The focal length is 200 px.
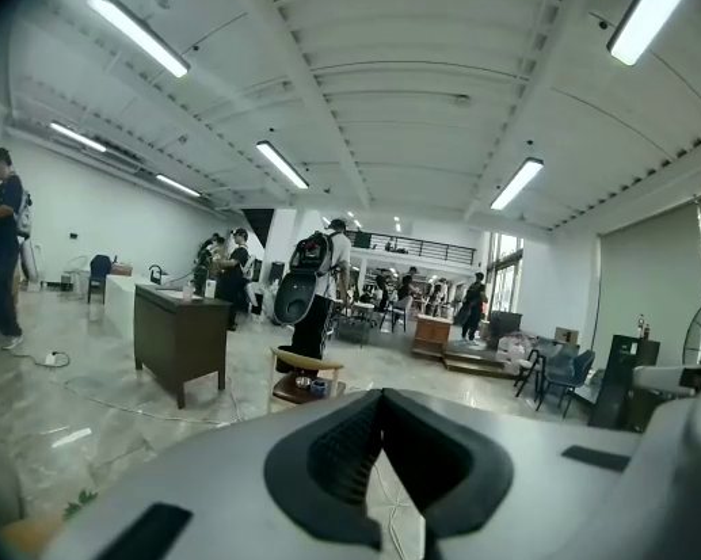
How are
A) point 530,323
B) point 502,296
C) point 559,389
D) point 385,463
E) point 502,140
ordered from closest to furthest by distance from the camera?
point 385,463
point 502,140
point 559,389
point 530,323
point 502,296

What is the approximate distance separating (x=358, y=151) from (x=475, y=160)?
1.56 m

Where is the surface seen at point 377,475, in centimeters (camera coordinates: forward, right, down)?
(88.4, 11.8, 112.4)

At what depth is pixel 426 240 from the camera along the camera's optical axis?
4.50m

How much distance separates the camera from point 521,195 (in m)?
2.39

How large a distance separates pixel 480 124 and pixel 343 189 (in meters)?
2.71

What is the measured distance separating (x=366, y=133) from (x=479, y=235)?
3.56 m

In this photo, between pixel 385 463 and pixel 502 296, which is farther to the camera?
pixel 502 296

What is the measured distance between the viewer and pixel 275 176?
3.77m

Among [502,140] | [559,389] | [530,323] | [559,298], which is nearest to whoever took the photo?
[502,140]

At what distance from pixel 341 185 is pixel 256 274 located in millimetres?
3195

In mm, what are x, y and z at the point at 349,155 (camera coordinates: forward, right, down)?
(2656, -57, -1757)

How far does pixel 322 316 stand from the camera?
70.48 inches

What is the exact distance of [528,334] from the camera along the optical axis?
3109 millimetres

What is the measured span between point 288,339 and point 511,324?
4.48 meters

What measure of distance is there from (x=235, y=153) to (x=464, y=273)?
199.09 inches

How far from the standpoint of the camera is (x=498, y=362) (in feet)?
9.36

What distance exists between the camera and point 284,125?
2.27 meters

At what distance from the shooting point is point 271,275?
15.942 feet

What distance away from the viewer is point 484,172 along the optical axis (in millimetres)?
2141

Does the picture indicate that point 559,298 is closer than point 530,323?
Yes

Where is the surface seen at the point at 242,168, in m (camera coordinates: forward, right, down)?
(3.527, -2.119, -2.124)
